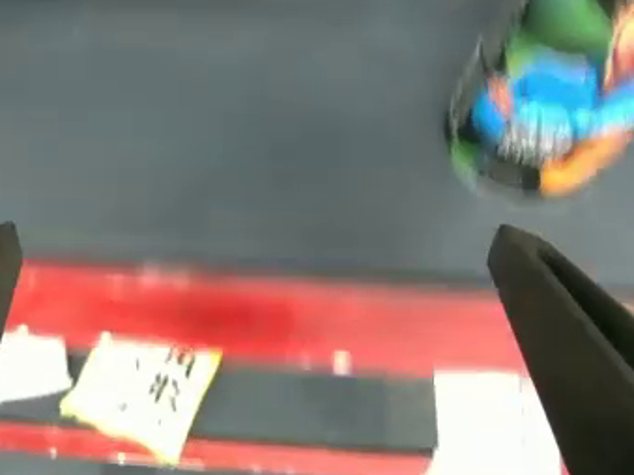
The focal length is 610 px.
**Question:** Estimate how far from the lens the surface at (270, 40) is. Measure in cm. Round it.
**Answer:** 30 centimeters.

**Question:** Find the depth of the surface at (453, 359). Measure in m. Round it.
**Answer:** 0.28 meters.

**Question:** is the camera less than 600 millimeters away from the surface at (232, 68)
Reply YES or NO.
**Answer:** YES.

